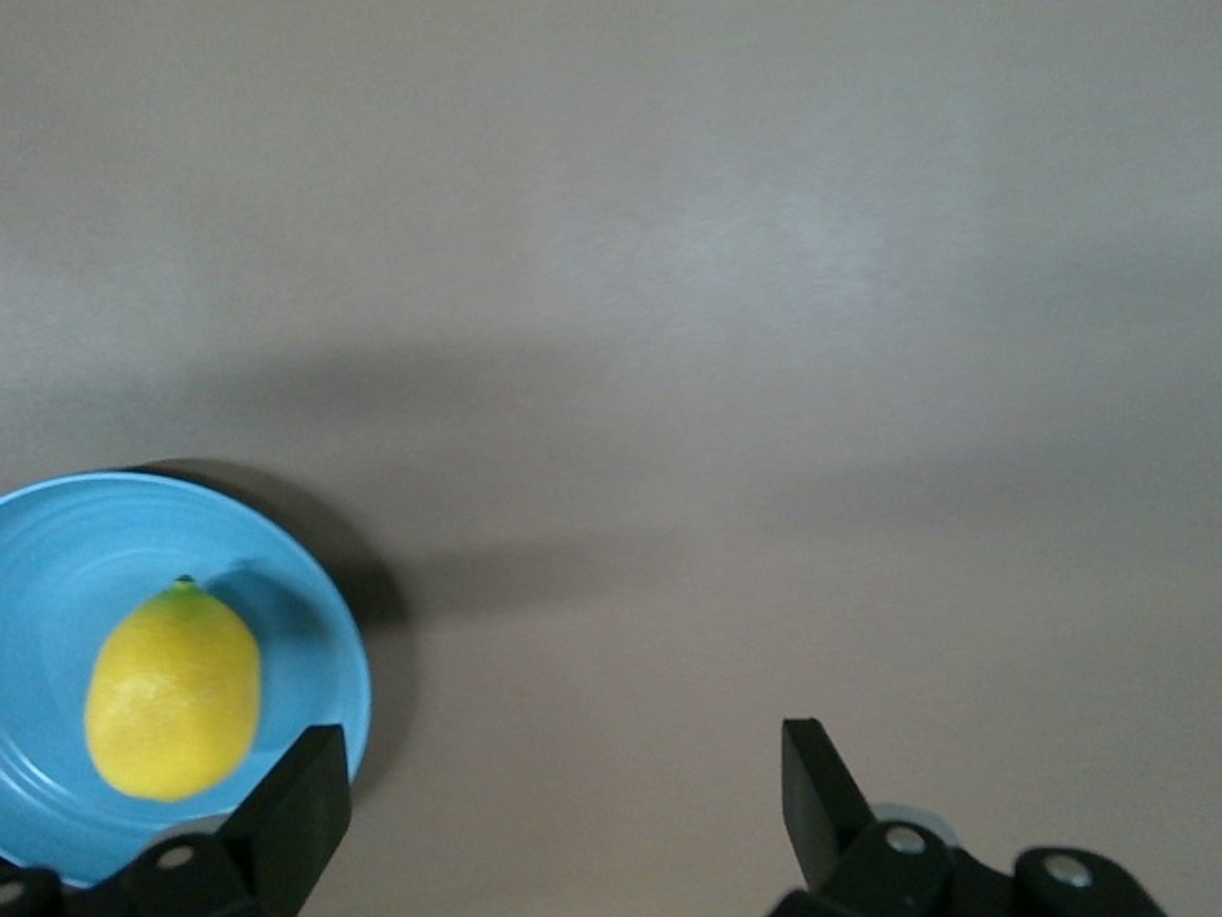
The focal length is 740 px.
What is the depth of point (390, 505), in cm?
33.8
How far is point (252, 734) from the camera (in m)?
0.32
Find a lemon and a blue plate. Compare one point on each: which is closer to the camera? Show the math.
Lemon: pixel (172, 705), depth ≈ 28.5 cm
Blue plate: pixel (90, 543), depth ≈ 32.2 cm
Compare the depths: 28.5 < 32.2
Closer to the camera: lemon
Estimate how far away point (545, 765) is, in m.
0.37
